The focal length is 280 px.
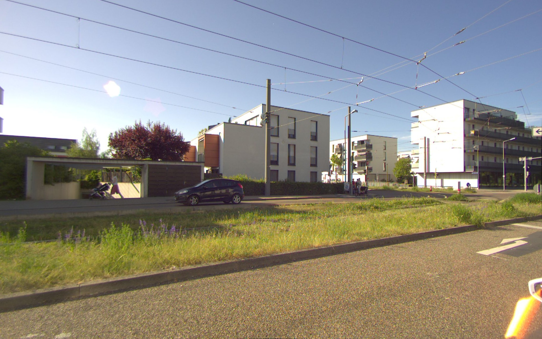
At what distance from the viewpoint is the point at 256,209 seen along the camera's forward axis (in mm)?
12476

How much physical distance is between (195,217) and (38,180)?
622 inches

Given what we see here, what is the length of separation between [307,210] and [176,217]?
17.3ft

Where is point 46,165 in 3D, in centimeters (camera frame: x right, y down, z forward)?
(-1809, -47, 2216)

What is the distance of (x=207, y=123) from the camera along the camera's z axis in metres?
33.9

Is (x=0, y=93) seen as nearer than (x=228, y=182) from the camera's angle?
No

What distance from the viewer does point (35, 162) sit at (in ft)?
59.4

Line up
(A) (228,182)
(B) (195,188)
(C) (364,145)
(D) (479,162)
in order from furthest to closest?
(C) (364,145), (D) (479,162), (A) (228,182), (B) (195,188)

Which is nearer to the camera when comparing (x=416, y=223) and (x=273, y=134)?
(x=416, y=223)

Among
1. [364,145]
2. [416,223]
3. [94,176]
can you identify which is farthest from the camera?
[364,145]

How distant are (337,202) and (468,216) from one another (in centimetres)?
731

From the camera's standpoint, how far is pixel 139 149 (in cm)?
2704

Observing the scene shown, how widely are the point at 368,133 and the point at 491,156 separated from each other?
27.2m

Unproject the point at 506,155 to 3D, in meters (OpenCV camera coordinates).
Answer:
(51.27, -3.47, 61.14)

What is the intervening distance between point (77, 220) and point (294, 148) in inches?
958

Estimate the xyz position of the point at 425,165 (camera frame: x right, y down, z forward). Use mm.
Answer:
(32351, -1327, 58994)

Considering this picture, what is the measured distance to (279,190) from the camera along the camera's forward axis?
2561 centimetres

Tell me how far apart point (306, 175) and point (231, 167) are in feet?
30.8

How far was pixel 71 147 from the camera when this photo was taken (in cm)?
4932

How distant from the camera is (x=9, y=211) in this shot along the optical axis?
11095 millimetres

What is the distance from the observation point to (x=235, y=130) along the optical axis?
27499 mm

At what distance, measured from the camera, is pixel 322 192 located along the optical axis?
2806cm

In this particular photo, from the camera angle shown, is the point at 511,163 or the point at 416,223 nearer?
the point at 416,223
